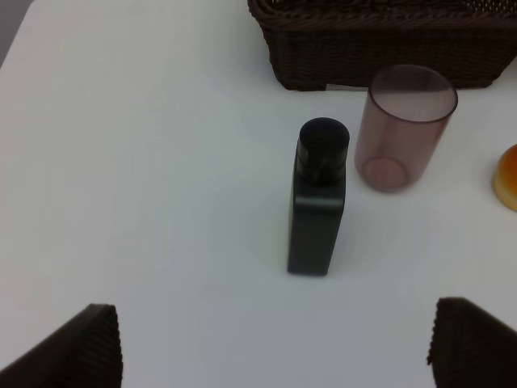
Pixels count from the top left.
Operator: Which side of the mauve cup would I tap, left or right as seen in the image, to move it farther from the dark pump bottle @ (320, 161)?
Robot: left
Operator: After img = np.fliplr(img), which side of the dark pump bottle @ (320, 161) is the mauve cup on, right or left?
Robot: left
